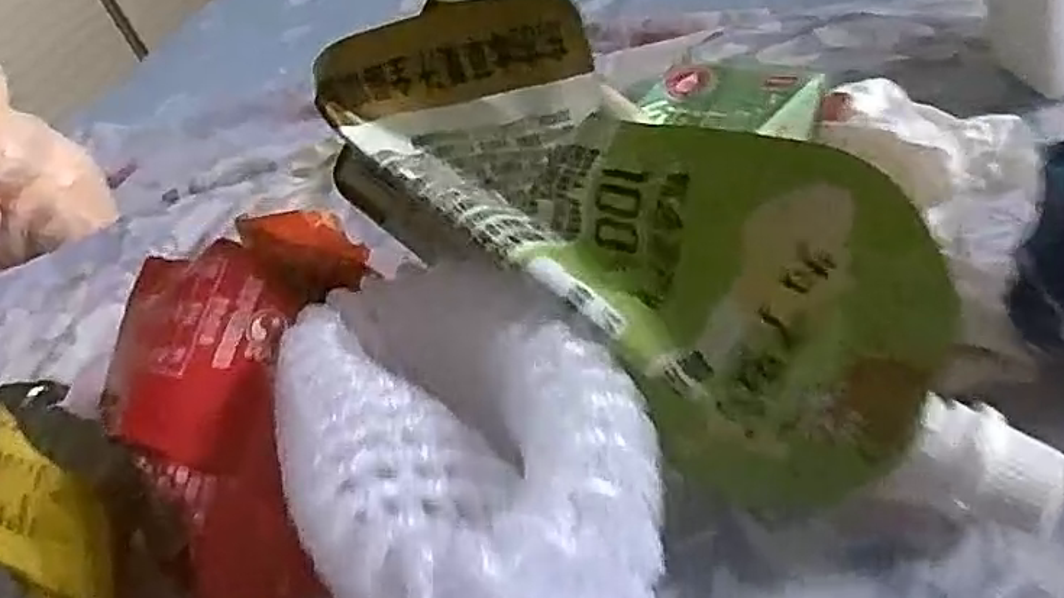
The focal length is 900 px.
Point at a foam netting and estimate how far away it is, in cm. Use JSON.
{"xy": [476, 510], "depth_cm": 11.7}
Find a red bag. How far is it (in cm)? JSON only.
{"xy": [201, 423], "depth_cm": 16.3}
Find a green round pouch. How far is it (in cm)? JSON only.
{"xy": [780, 322], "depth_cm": 12.3}
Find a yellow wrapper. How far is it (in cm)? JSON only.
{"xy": [35, 510], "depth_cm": 19.5}
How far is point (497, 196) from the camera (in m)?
0.154
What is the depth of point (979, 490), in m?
0.120
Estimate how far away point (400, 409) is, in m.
0.131
